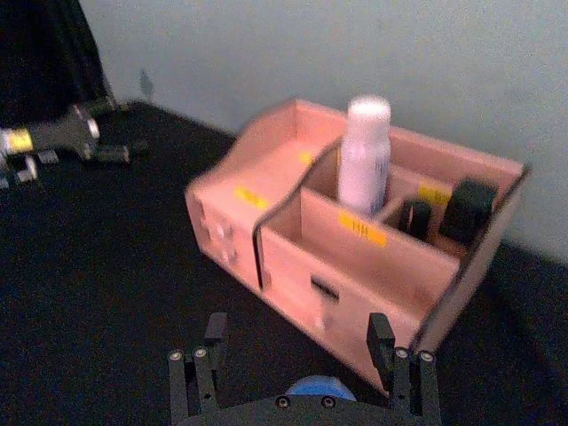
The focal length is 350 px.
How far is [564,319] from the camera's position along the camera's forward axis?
1.098ft

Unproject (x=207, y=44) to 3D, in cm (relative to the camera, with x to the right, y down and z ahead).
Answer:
(-13.6, -30.6, 63.1)

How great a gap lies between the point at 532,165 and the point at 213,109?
1.835ft

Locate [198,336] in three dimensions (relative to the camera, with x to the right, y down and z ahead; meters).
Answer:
(-0.082, 0.121, 0.342)

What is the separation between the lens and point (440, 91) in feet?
1.324

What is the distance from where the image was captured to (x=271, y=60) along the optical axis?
1.804ft

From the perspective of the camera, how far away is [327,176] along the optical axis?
374mm

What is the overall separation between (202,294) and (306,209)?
0.148m

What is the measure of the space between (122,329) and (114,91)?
0.847 m

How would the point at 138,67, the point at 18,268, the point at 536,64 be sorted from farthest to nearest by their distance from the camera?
the point at 138,67 > the point at 18,268 > the point at 536,64

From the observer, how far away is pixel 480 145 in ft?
1.327

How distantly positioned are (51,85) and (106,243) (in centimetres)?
67.2

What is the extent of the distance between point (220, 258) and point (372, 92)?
0.959ft

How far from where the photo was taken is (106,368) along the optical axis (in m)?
0.320

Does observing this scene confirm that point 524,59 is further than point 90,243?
No

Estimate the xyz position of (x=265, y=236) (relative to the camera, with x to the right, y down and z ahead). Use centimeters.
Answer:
(-1.5, 2.2, 32.4)

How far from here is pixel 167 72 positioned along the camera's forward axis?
2.500 feet

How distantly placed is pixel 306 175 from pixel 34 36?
0.872m

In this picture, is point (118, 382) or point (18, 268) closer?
point (118, 382)

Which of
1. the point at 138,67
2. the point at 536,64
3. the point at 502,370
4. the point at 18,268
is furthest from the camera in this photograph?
the point at 138,67

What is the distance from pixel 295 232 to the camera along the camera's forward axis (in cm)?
37.2

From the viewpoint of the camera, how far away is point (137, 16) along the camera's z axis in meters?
0.729

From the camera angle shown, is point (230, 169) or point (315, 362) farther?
point (230, 169)
